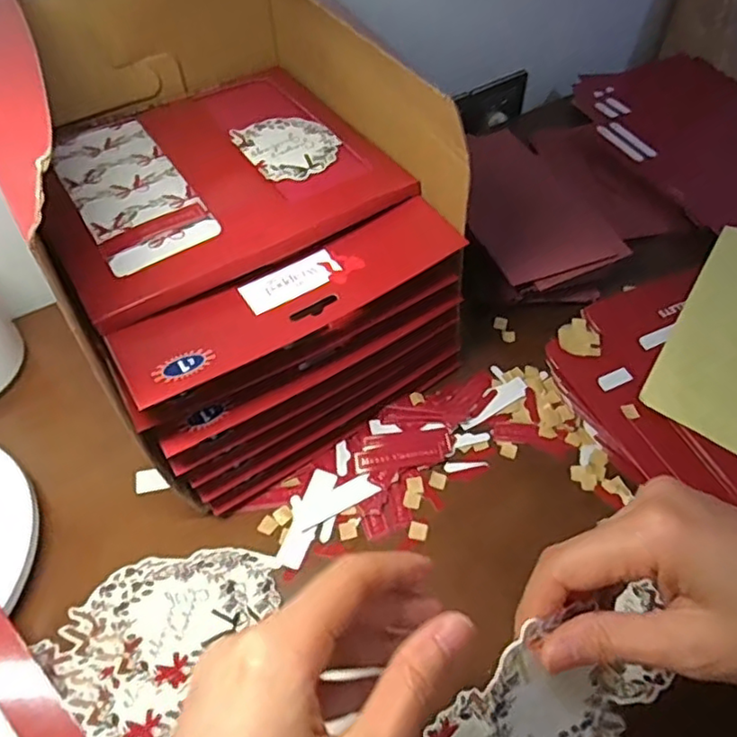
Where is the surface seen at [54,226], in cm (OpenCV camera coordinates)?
(-16.9, -8.0, 34.8)

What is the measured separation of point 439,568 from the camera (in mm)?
381

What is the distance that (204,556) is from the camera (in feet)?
1.252

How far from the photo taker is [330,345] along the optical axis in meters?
0.361

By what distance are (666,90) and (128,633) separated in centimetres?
84.4

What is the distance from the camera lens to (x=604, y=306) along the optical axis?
18.20 inches

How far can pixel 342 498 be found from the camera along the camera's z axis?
0.400 m

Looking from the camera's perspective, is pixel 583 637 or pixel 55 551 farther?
pixel 55 551

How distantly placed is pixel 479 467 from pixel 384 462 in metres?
0.063

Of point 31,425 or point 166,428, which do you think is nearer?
point 166,428

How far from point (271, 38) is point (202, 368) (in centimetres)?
29.0

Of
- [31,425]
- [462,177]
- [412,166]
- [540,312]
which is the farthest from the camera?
[540,312]

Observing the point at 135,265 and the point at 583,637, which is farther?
the point at 135,265

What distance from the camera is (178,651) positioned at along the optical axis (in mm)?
339

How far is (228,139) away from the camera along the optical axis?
0.388 m

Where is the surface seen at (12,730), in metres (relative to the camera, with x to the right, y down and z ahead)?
(-0.156, 0.159, 0.315)

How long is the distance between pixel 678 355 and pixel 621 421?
7.5 cm

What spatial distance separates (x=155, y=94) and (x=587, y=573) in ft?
1.327

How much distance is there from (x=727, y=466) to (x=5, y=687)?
40.7cm

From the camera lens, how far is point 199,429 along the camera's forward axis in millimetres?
341

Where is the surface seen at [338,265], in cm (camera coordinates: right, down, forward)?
(-1.6, -6.0, 35.0)

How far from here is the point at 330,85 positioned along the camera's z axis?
0.414m

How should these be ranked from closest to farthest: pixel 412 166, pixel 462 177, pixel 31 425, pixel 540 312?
pixel 462 177 → pixel 412 166 → pixel 31 425 → pixel 540 312
